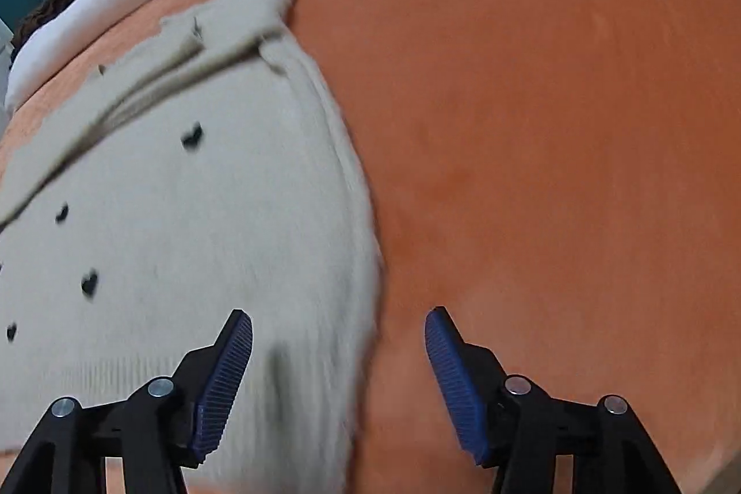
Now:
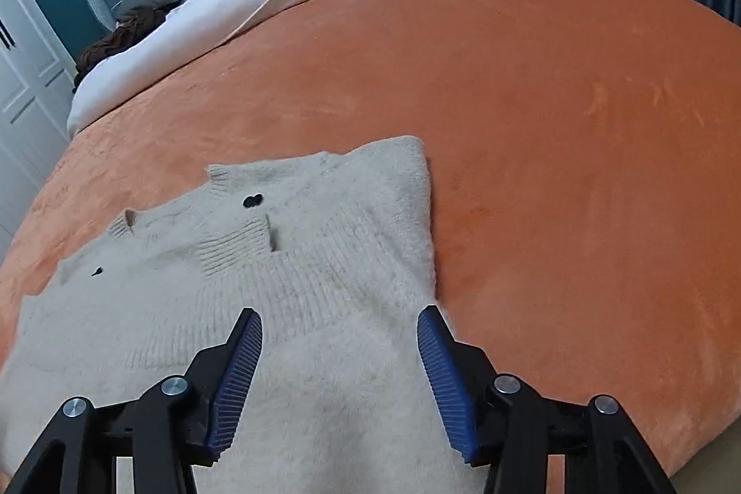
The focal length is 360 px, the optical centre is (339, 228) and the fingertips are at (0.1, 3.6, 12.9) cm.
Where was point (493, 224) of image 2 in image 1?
[481, 195]
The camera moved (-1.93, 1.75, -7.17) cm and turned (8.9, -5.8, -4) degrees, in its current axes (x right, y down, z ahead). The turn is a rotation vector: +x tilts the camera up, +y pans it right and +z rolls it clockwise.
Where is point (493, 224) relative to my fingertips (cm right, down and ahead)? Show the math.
Same point in image 1: (481, 195)
Lens distortion: small
Corrected for the turn = (481, 195) rotated by (-8.9, 5.8, 4) degrees = (525, 263)
Shift in y = 263 - 224 = 39 px
Pixels from centre = 263 - 228 = 35 px
Depth = (focal length * move down - pixels from centre * move ahead) / shift = (360 * 1.75 - 35 * (-7.17)) / 39 = (630 - (-250.95)) / 39 = 880.95 / 39 = 22.6 cm
Right of the camera ≈ 10.4 cm
Down from the camera ≈ -0.3 cm
From the fingertips = (right, down, depth) - fingertips = (10.4, -0.3, 22.6) - (0.1, 3.6, 12.9) = (10.3, -3.9, 9.7) cm
Between the fingers? no
